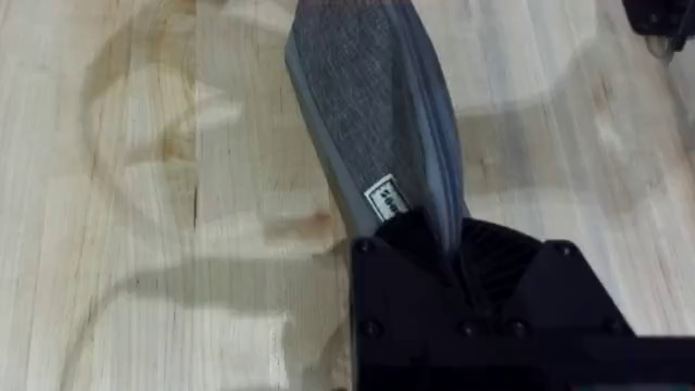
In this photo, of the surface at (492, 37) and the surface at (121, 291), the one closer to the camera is the surface at (121, 291).
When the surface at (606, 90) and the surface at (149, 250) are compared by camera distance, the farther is the surface at (606, 90).
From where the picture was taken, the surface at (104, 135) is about 275 mm away.
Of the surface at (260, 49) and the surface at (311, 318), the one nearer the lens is the surface at (311, 318).
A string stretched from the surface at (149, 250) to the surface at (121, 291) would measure 29 mm.
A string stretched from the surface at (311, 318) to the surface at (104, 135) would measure 190 mm.
